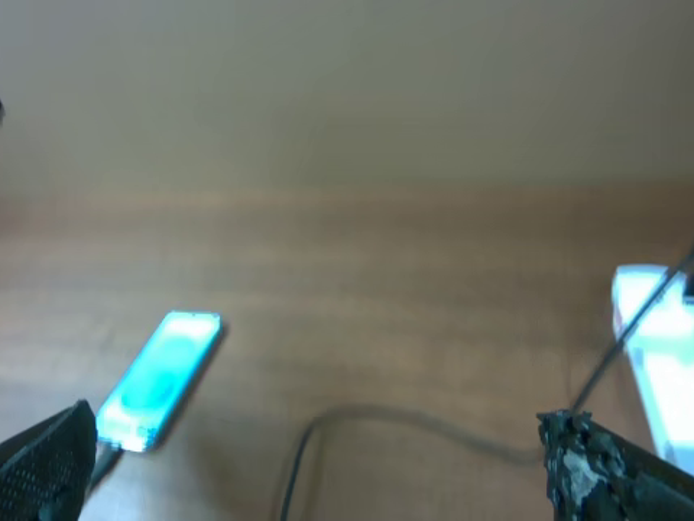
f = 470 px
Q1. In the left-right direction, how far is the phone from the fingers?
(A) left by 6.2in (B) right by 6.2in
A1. (A) left by 6.2in

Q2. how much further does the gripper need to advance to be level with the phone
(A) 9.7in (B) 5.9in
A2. (A) 9.7in

